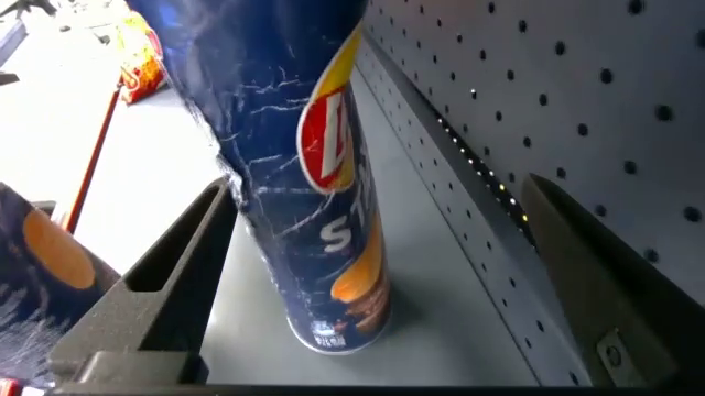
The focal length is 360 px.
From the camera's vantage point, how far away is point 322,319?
173 mm

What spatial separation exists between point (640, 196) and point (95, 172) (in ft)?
1.373

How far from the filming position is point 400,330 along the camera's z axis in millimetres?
222

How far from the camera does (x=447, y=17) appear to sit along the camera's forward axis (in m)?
0.225

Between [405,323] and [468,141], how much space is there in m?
0.123

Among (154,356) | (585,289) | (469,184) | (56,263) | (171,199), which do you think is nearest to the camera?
(154,356)

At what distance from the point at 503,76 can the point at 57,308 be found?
0.789ft

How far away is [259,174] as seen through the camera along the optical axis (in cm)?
11.3

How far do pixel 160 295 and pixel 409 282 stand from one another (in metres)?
0.185

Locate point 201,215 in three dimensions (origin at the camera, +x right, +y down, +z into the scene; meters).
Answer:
(-0.043, 0.005, 0.104)

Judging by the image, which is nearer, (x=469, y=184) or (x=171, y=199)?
(x=469, y=184)

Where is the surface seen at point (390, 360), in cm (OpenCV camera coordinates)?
(2.4, 9.6, 21.1)

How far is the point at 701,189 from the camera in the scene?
11.0 cm

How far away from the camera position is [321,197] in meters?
0.123

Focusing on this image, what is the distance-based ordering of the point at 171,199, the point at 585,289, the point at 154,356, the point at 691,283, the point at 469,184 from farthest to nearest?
the point at 171,199, the point at 469,184, the point at 691,283, the point at 585,289, the point at 154,356

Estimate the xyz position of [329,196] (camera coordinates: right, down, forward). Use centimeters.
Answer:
(-0.7, 0.0, 12.4)

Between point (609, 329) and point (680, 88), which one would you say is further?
point (680, 88)

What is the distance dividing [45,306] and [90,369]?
0.128 meters

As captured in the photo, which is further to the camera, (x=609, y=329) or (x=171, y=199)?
(x=171, y=199)

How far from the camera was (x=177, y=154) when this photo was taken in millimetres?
356

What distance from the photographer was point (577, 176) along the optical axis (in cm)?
15.6

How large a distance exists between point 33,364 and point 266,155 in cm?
15.3

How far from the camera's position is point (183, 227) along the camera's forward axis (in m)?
0.098
